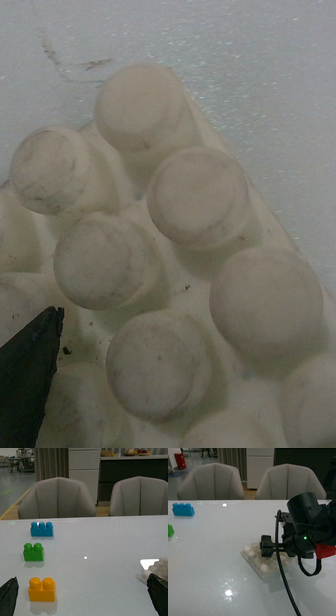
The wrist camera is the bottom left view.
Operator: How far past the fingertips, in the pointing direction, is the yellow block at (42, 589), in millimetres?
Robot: 201
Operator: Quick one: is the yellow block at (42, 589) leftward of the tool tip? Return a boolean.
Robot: True
